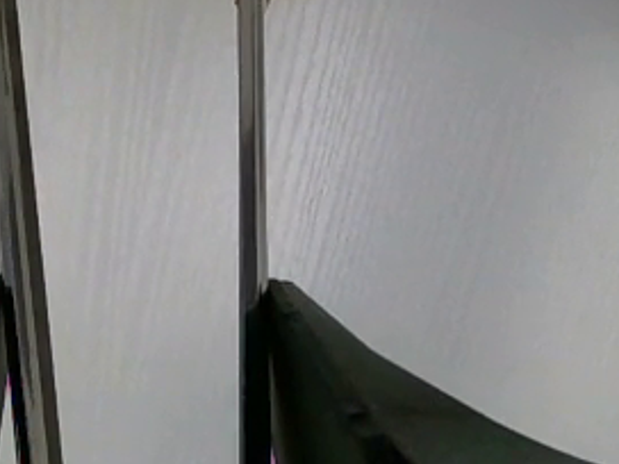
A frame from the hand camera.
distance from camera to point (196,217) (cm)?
29.4

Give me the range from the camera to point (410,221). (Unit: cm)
30.7

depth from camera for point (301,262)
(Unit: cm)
30.7

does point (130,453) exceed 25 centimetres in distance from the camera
yes

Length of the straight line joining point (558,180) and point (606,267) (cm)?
3.8

